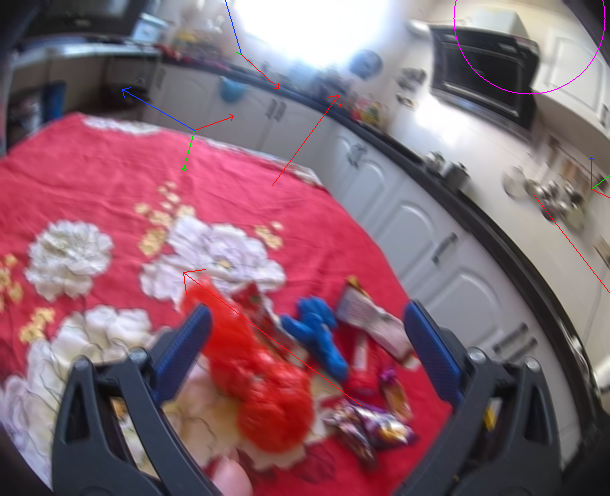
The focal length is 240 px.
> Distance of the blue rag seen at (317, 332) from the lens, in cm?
22.1
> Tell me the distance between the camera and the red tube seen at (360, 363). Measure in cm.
22.6
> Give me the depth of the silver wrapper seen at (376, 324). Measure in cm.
25.3
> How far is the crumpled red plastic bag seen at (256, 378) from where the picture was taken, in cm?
14.9
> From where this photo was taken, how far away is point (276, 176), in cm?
52.9
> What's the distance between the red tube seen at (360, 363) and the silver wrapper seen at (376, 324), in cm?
4.9
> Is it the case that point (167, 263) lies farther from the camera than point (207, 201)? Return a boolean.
false
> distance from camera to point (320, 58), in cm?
157.6
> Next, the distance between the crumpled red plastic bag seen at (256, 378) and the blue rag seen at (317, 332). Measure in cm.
8.7
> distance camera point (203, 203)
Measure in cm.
32.6
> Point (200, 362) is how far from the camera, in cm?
16.7
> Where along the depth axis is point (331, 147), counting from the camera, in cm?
150.6
